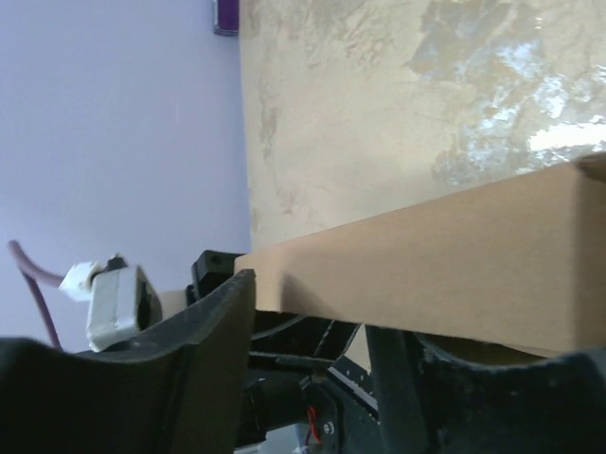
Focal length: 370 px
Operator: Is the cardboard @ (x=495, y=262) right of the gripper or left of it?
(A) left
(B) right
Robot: (B)
